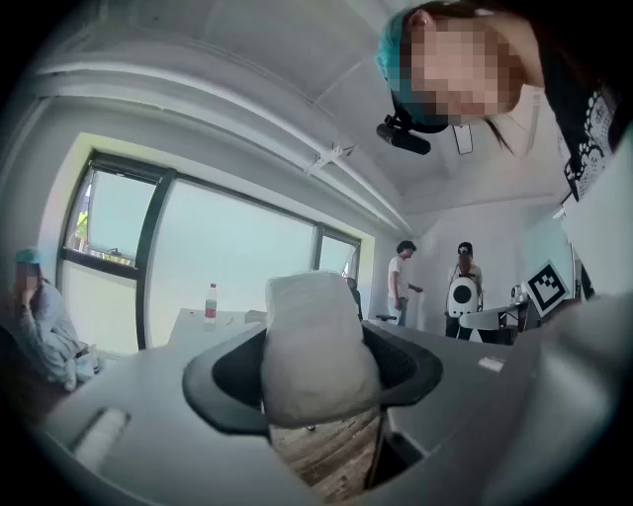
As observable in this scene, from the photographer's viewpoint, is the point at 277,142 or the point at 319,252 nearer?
the point at 277,142

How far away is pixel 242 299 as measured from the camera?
1.327m

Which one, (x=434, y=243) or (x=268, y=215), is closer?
(x=268, y=215)

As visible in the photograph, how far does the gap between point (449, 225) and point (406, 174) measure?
1316 mm

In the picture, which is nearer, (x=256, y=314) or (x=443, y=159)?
(x=256, y=314)

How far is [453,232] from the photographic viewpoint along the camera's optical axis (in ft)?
6.854

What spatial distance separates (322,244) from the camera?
82.38 inches

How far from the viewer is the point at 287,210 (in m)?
1.605

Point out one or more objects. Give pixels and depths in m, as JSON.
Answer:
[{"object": "packet", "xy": [316, 346], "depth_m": 0.073}]

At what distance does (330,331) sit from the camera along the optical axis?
0.256ft

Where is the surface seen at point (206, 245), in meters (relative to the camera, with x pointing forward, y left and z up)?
(1.133, 0.966, 0.049)

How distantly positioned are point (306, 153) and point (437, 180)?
2.993 m

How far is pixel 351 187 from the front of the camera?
1395mm

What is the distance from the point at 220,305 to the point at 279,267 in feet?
2.345

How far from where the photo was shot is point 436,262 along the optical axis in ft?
7.350

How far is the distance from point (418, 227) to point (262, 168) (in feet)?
9.496

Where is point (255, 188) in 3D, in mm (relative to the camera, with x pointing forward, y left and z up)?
(1174, 523, 542)

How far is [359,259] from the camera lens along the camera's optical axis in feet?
7.809
